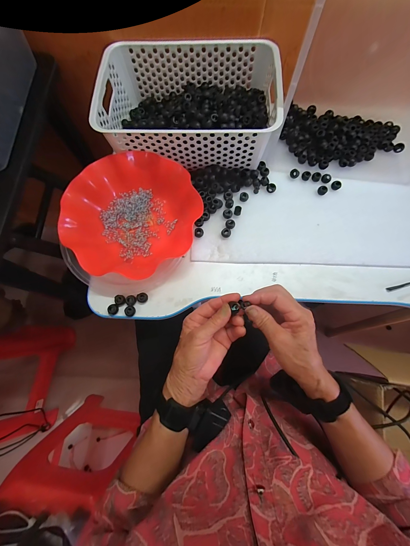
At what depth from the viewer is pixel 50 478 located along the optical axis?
0.511 m

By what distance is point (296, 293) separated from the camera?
1.340 feet

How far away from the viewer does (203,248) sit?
42.2 centimetres

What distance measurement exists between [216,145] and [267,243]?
0.194 metres

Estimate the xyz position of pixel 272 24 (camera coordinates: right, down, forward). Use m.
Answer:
(0.130, -0.479, 0.438)

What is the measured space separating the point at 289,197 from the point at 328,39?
249 millimetres

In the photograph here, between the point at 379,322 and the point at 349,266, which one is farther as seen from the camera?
the point at 379,322

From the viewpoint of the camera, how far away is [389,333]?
1.027 metres

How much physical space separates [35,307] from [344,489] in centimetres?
118.8

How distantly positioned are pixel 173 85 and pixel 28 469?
0.896m

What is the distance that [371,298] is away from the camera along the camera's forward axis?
16.02 inches

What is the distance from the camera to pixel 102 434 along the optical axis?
91.7 centimetres

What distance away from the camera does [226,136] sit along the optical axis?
0.364 metres

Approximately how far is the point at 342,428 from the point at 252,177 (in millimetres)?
427

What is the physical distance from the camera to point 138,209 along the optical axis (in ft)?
1.409

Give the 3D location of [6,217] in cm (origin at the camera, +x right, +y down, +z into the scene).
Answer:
(-29.2, -8.1, 33.4)

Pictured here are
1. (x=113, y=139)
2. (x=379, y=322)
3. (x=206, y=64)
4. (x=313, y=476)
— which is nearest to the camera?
(x=313, y=476)

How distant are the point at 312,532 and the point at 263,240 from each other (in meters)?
0.370

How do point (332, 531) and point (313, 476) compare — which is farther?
point (313, 476)

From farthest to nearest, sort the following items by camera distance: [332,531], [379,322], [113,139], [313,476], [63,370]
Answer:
[63,370] → [379,322] → [113,139] → [313,476] → [332,531]

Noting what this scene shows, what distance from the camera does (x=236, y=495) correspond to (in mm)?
249

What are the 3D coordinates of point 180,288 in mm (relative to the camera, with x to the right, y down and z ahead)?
(-44, 27, 403)

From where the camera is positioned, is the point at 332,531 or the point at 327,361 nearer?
the point at 332,531
